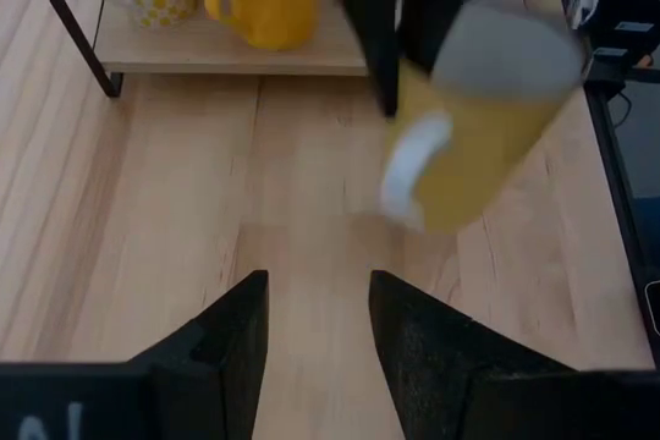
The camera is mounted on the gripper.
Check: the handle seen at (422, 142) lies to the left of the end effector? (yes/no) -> No.
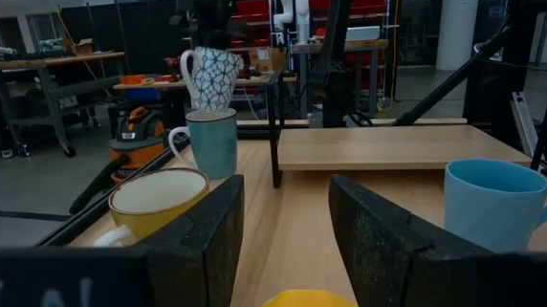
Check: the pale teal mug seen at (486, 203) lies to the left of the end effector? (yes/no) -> No.
